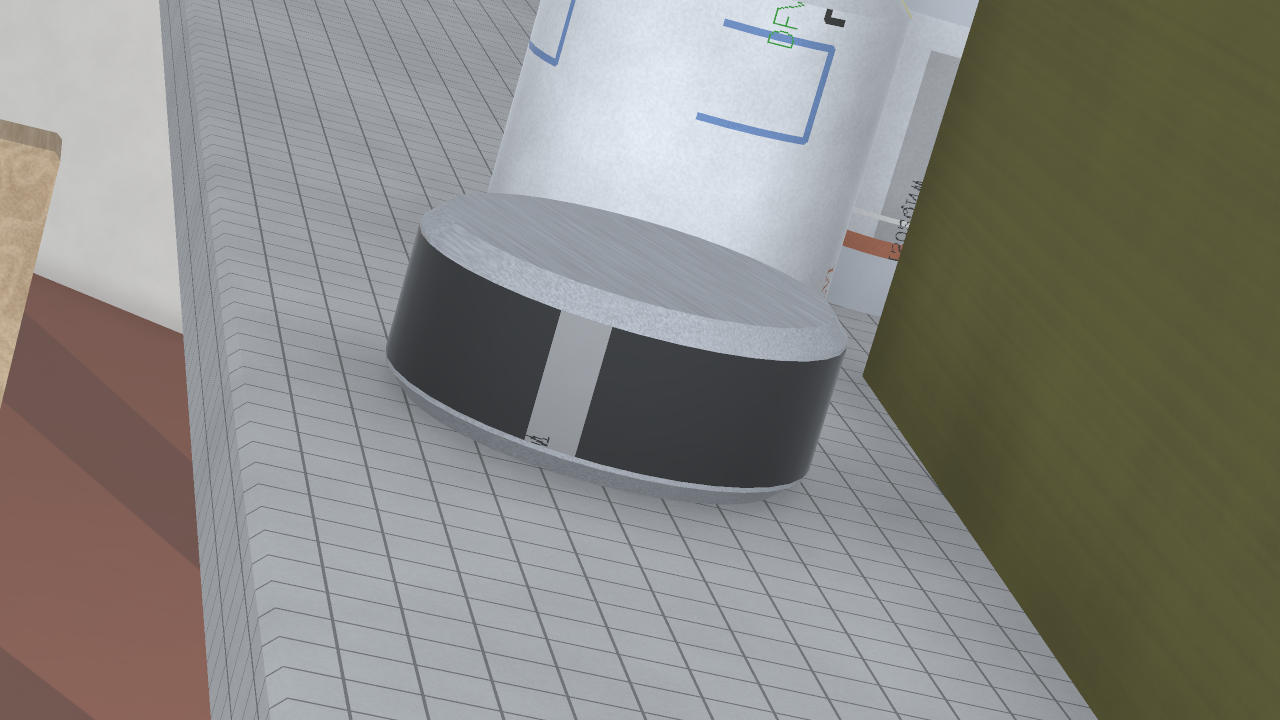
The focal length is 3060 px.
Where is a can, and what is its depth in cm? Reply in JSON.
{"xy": [614, 349], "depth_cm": 54.6}
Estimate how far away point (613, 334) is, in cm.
54.6
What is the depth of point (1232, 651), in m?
0.458
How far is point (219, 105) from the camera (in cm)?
80.1
